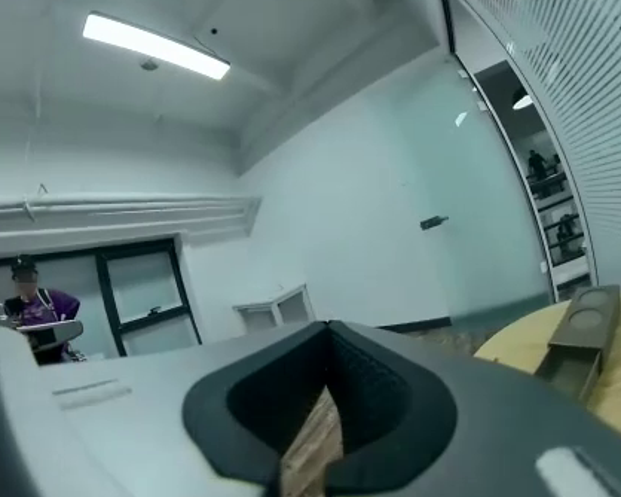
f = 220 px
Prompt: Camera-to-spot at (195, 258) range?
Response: 2.57 m

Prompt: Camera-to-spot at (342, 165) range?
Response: 2.13 m

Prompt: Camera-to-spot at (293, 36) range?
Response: 1.86 m

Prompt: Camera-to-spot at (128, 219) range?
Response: 1.97 m

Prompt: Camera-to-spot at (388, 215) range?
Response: 1.95 m

